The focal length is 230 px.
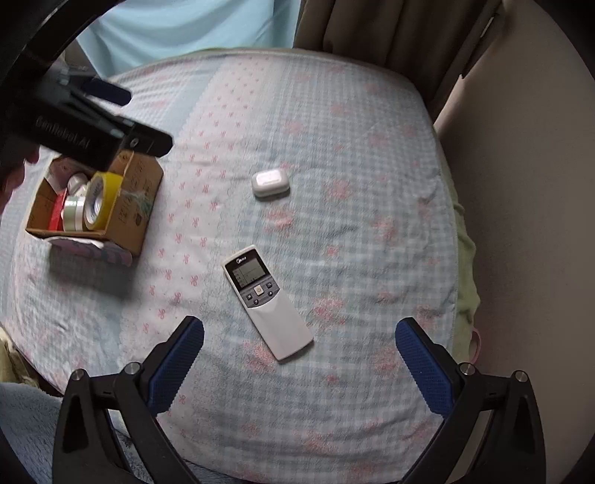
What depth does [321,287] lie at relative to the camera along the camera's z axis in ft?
1.047

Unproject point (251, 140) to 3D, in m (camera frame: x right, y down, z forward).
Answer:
(-0.086, -0.201, 0.374)

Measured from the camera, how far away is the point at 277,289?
30.1cm

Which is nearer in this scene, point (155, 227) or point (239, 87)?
point (155, 227)

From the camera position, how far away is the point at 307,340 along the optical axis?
0.286m

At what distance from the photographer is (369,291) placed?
323 mm

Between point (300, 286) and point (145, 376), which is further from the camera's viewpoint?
point (300, 286)

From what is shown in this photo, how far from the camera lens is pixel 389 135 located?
0.450m

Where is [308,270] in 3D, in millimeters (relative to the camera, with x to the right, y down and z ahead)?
(14, 26, 325)

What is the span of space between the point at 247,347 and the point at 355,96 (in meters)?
0.597

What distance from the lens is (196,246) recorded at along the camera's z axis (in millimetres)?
304

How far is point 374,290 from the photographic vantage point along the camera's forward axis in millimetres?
324

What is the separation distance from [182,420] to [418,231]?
48.1cm

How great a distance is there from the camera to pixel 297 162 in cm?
37.6

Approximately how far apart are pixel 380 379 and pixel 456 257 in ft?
0.845

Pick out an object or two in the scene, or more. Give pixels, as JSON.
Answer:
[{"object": "yellow tape roll", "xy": [102, 200]}]

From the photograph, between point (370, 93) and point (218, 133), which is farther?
point (370, 93)

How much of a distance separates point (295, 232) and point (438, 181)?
341 mm
